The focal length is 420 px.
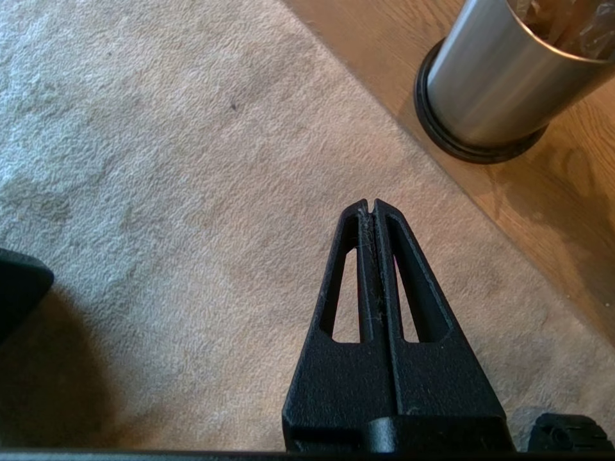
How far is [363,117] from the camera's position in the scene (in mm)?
695

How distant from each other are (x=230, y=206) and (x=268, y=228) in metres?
0.071

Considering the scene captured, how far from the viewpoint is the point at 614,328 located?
636 millimetres

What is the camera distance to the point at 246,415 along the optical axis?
2.127 ft

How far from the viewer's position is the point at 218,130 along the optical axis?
0.703 m

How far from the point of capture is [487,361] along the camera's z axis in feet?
2.092

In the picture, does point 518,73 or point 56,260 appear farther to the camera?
point 56,260

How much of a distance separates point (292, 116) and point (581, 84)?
16.46 inches

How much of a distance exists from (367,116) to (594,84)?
13.31 inches

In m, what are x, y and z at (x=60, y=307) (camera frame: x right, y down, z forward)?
(-0.388, 0.122, 0.682)

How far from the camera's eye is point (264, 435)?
64.3cm

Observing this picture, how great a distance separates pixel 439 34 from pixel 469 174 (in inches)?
9.88

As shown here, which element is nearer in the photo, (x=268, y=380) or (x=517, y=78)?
(x=517, y=78)

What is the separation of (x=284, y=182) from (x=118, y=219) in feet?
0.899

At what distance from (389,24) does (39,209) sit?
656 millimetres

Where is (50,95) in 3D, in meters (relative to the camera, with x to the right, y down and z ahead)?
(-0.425, -0.223, 0.724)

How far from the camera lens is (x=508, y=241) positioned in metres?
0.661

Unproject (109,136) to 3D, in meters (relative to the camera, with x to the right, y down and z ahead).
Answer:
(-0.324, -0.153, 0.710)

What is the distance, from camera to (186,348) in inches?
26.12

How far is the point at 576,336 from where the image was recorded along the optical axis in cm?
63.6
